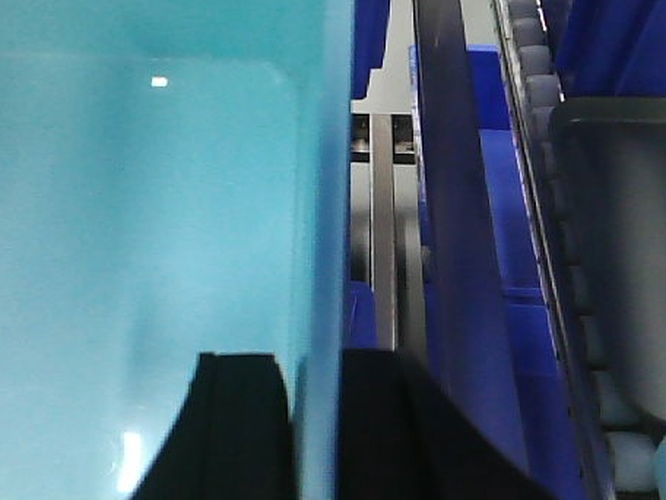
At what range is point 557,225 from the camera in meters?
0.48

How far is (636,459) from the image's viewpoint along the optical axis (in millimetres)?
390

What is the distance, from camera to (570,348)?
0.43 meters

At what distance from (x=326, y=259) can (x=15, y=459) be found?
0.15 metres

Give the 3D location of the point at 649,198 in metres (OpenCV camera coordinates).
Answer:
(0.203, -0.034, 0.477)

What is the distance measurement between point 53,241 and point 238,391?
123 mm

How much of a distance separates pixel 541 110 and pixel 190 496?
50.7 cm

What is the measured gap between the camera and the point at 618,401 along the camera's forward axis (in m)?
0.41

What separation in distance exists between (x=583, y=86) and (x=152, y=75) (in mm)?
397

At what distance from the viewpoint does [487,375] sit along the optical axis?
386 millimetres

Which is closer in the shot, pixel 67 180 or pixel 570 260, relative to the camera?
pixel 67 180

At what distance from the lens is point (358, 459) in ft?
0.28

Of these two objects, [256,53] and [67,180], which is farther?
[256,53]

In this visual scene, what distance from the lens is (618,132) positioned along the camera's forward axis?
51.0 cm

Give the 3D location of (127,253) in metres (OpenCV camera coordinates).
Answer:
(-0.059, 0.001, 0.205)

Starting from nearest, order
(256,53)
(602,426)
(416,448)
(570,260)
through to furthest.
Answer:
(416,448), (256,53), (602,426), (570,260)

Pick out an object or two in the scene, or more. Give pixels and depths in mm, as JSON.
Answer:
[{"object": "grey tray", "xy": [665, 247], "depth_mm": 454}]

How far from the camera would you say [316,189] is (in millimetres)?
112
